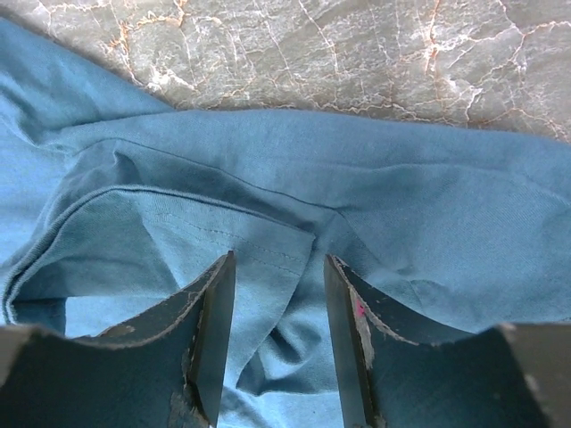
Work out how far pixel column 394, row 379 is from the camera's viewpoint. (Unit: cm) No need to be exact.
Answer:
about 6 centimeters
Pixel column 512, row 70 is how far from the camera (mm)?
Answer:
about 135 millimeters
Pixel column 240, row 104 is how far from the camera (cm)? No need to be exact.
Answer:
about 16 centimeters
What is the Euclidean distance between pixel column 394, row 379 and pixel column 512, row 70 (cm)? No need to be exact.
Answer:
about 14 centimeters
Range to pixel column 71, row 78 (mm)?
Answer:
about 162 millimeters
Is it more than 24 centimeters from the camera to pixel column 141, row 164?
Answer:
no
